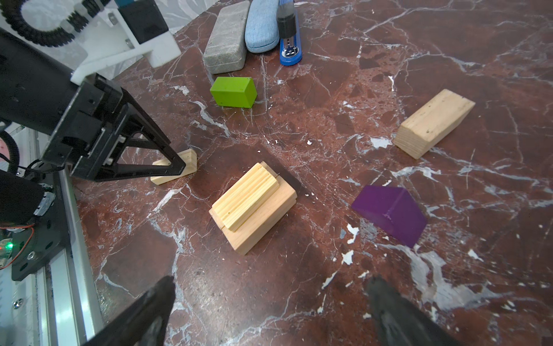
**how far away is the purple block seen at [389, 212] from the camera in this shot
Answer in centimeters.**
~15.6 cm.

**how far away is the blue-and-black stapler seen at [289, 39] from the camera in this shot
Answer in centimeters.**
~30.0 cm.

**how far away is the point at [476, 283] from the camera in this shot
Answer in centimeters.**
~14.7 cm.

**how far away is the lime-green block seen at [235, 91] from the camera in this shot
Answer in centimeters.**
~27.8 cm.

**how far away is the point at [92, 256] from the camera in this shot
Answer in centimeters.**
~24.5 cm.

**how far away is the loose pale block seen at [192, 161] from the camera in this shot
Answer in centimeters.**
~26.2 cm.

